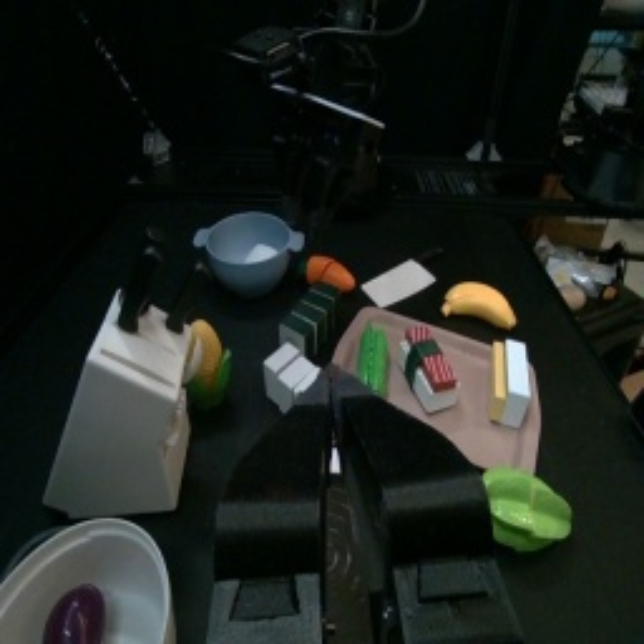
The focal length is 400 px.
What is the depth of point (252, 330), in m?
0.473
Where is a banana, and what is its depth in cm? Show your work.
Pixel: (481, 300)
Edges: (446, 295), (513, 310)
Size in pixels = √((513 − 446)² + (310 − 295)²) = 69 px
Real size ≈ 7.8 cm
Depth = focal length × real size / size in pixels = 400 × 7.8 / 69 = 45.2 cm
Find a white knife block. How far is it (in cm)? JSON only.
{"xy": [124, 444], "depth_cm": 29.0}
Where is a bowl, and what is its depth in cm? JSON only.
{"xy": [116, 557], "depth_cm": 27.0}
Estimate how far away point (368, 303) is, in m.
0.512
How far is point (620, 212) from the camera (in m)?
0.688
